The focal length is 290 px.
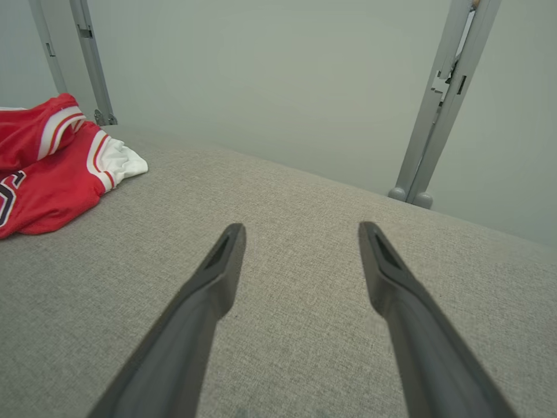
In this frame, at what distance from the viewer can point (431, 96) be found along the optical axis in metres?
0.50

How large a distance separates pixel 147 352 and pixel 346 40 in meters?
0.59

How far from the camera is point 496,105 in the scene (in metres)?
0.47

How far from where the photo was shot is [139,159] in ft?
1.20

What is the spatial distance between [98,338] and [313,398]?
0.14 meters

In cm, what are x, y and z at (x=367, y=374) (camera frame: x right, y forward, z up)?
(5.5, 17.2, -10.1)

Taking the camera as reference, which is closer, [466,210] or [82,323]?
[82,323]

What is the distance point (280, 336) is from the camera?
190mm

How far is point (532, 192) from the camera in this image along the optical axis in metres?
0.50

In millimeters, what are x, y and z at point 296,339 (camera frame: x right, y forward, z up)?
(12, 188, -87)

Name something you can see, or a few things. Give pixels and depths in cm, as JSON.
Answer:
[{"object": "garment", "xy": [7, 173], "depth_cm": 26.1}]

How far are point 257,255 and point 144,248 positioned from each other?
9.7cm

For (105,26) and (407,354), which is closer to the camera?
(407,354)

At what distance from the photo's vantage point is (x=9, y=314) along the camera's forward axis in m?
0.20

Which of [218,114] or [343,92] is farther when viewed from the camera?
[218,114]

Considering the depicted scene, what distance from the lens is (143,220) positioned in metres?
0.28

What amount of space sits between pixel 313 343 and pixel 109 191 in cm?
26.7

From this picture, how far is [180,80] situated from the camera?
27.90 inches
